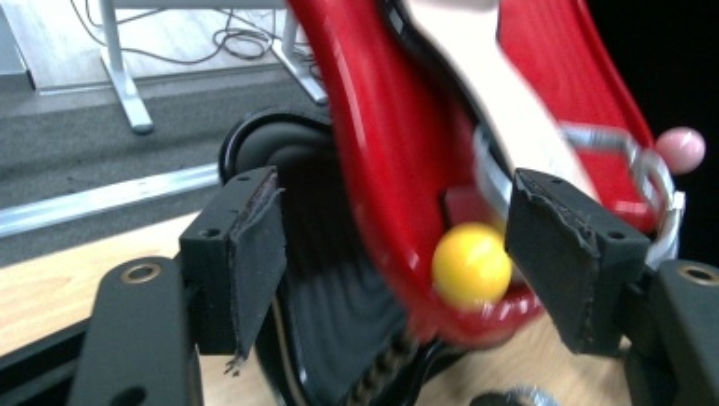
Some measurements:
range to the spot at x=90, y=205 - 1.22 m
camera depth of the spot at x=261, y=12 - 2.32 m
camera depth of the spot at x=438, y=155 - 0.21 m
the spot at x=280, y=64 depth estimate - 2.02 m
